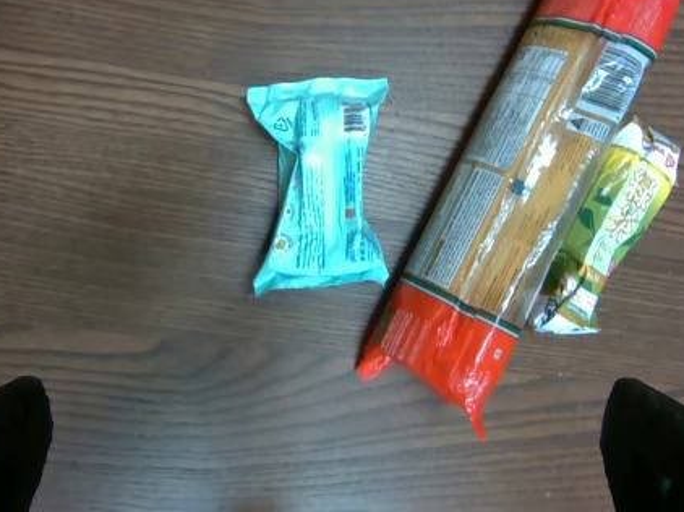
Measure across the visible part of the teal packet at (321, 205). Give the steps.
Actual size ≈ 12.4 cm
Opposite edges: (317, 78), (324, 285)
Size in the image = sqrt((324 - 317)^2 + (285 - 78)^2) = 207 px
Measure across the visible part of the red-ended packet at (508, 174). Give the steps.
Actual size ≈ 7.1 cm
Opposite edges: (464, 154), (578, 206)
Size in the image = sqrt((578 - 464)^2 + (206 - 154)^2) = 125 px
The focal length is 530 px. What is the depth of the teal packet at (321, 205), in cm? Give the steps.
Distance from the camera = focal length * actual size / size in the image = 530 * 12.4 / 207 = 31.7 cm
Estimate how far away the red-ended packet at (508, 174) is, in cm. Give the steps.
Distance from the camera = focal length * actual size / size in the image = 530 * 7.1 / 125 = 30.1 cm
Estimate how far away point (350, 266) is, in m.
0.306
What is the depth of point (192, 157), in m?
0.326
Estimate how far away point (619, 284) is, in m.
0.362
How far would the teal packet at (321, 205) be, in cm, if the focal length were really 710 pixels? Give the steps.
Distance from the camera = focal length * actual size / size in the image = 710 * 12.4 / 207 = 42.5 cm
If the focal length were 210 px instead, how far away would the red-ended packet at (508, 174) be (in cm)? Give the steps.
Distance from the camera = focal length * actual size / size in the image = 210 * 7.1 / 125 = 11.9 cm
